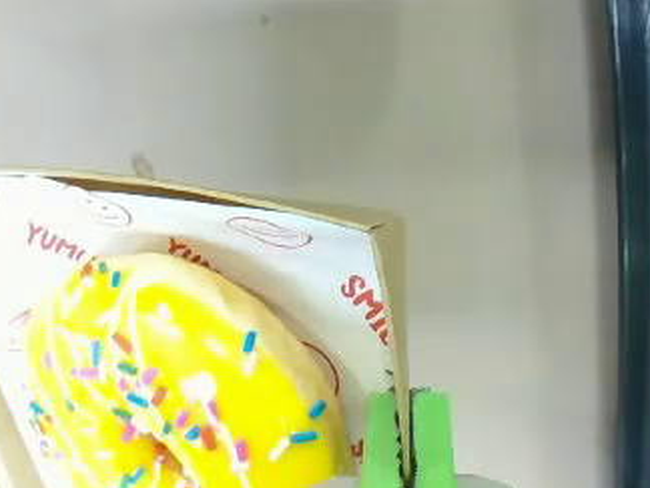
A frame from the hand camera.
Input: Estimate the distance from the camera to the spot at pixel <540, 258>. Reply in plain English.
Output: Around 12.8 inches.
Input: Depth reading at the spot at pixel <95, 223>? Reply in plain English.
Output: The spot at pixel <95, 223> sits about 5.5 inches away.
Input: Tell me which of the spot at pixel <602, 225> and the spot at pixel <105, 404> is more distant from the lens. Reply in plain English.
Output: Looks like the spot at pixel <602, 225>.
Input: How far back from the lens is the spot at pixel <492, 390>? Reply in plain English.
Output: Roughly 14.0 inches from the viewpoint.
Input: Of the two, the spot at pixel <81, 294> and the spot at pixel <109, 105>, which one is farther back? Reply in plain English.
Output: Looks like the spot at pixel <109, 105>.
